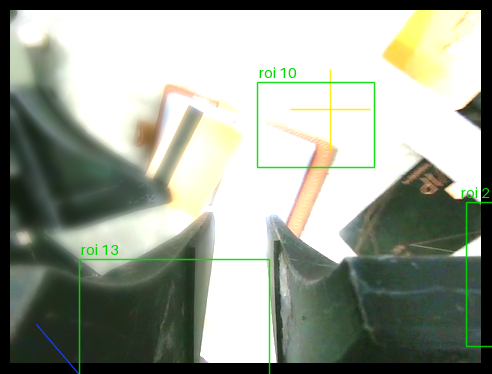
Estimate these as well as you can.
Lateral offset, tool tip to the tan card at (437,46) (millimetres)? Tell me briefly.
Estimate: 101 mm right.
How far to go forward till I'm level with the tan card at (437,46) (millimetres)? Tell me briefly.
Around 70 mm to go.
